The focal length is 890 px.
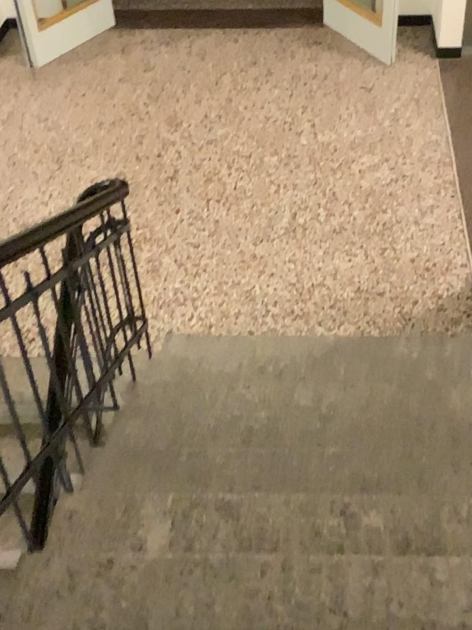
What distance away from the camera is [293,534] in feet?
8.08

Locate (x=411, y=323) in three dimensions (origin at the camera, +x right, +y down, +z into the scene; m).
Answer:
(0.86, 0.04, 4.30)

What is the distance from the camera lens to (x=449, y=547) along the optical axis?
7.80 feet

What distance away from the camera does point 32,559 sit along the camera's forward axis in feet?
7.97

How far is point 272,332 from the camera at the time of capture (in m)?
4.21

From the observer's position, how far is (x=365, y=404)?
11.0ft

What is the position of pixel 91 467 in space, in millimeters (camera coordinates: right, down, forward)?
(-459, 483, 2889)

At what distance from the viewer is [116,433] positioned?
3.16 m

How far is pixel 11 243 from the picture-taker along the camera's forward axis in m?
2.46

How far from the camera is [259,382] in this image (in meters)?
3.59

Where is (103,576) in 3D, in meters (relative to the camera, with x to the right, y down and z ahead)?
(-0.34, 0.67, 2.34)

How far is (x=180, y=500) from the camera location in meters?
2.67
